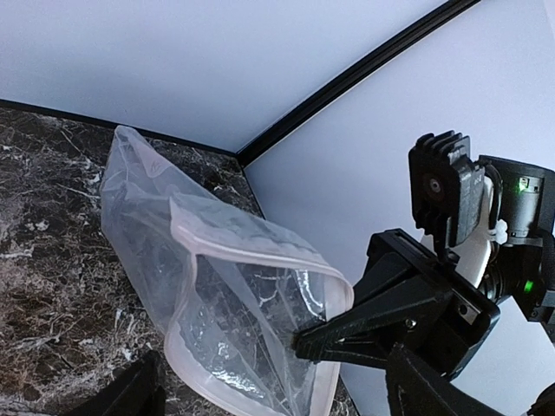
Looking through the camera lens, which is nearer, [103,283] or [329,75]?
[103,283]

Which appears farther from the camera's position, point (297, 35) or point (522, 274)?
point (297, 35)

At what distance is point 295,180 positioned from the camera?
0.70 meters

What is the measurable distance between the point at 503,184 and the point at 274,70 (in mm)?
459

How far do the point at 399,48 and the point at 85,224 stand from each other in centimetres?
67.3

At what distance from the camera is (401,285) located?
0.15 meters

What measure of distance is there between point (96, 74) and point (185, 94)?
0.16 m

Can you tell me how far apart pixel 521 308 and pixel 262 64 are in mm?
517

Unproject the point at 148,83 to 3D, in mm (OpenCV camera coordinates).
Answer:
(-190, -196, 412)

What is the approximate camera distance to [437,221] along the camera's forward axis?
0.432 feet

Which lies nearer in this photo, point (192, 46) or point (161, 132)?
point (192, 46)

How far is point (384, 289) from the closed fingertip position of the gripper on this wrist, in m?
0.09

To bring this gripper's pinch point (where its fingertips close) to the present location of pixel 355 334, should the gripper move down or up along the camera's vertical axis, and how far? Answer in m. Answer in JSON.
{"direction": "down", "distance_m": 0.021}

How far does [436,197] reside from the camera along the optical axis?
0.421 ft

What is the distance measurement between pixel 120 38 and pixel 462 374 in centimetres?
84.7

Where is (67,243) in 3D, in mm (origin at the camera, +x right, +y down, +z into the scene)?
(-222, 37, 272)

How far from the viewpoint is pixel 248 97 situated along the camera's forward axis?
561mm

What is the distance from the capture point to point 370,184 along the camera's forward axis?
605 millimetres

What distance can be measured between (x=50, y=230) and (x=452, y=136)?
35.8cm

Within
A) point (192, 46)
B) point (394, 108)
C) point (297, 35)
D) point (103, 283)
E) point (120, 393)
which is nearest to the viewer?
point (120, 393)

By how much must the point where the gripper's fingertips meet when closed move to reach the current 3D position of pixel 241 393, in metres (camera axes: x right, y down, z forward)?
(-0.016, 0.034, 0.030)

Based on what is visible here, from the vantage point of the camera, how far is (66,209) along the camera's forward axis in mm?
289

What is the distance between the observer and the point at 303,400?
0.14 metres

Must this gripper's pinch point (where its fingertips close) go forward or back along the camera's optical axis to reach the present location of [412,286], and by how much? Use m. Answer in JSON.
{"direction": "forward", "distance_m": 0.054}

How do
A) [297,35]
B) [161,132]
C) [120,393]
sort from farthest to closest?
[161,132] > [297,35] > [120,393]

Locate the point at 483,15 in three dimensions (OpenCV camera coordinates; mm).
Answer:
(486, -442, 454)

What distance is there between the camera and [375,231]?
596 millimetres
